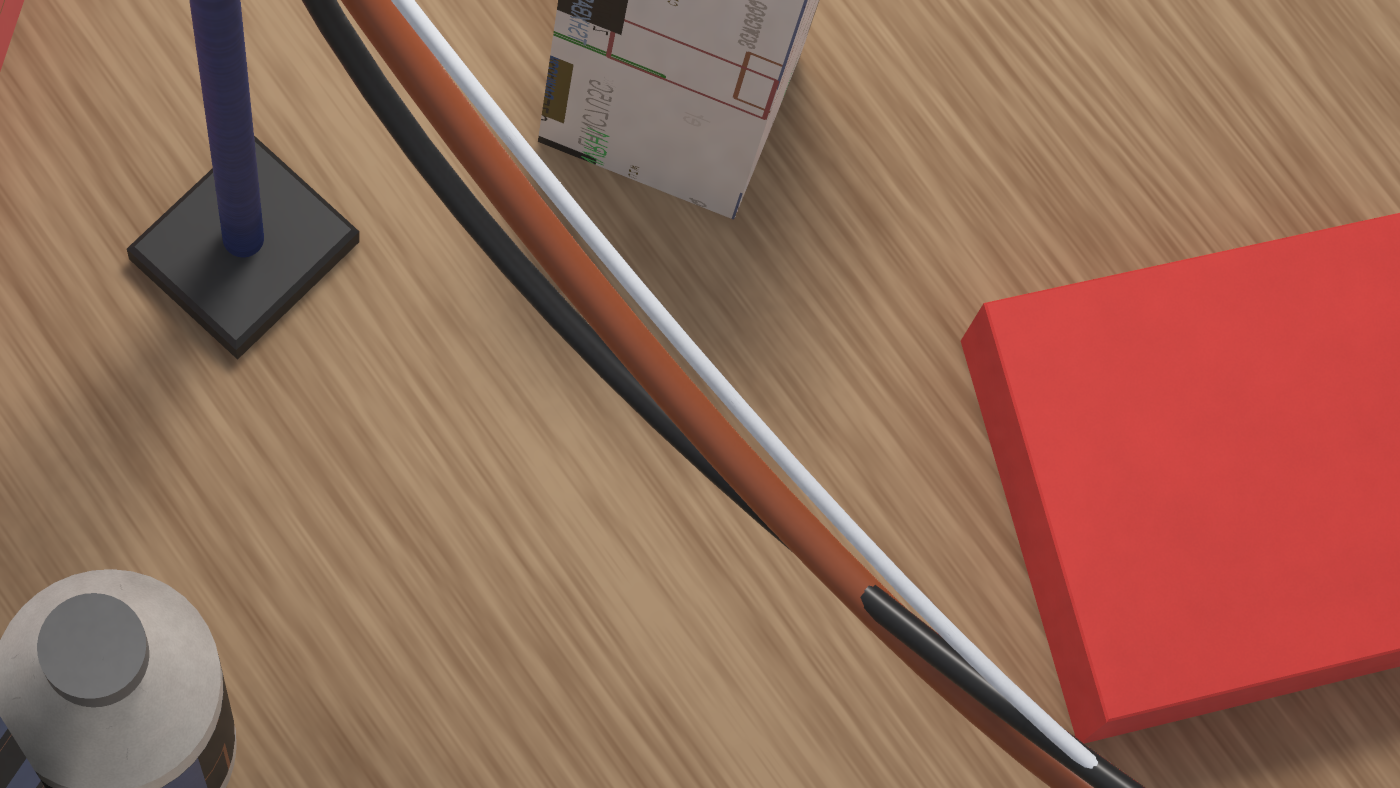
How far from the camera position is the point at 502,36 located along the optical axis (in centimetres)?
108.3

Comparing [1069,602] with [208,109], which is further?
[1069,602]

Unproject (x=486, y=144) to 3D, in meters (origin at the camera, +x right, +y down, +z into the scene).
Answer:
(-0.054, -0.063, 0.771)

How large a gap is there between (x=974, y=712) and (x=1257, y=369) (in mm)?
261

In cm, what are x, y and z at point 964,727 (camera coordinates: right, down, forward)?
(9.0, 11.3, 102.9)

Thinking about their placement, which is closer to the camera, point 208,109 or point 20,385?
point 208,109

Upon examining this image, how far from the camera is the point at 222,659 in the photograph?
1.009 m

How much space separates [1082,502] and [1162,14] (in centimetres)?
20.8

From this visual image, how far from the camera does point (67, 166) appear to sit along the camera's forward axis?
105.3cm

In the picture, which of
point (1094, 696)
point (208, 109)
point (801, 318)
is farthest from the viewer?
point (801, 318)

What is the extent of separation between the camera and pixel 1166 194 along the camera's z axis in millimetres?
1093

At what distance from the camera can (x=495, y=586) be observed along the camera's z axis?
1.026 meters

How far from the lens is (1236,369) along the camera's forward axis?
1029 mm

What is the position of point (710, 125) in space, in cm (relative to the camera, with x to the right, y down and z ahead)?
(0.3, -8.9, 100.2)

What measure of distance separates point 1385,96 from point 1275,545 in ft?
0.649

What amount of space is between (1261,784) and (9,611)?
0.426 meters

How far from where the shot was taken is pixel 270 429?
1.033m

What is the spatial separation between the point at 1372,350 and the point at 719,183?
0.230 meters

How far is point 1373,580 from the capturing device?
101.2 cm

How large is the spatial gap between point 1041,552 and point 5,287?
364 millimetres

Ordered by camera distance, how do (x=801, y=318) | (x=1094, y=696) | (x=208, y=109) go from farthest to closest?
(x=801, y=318) → (x=1094, y=696) → (x=208, y=109)

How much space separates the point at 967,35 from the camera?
1.102m
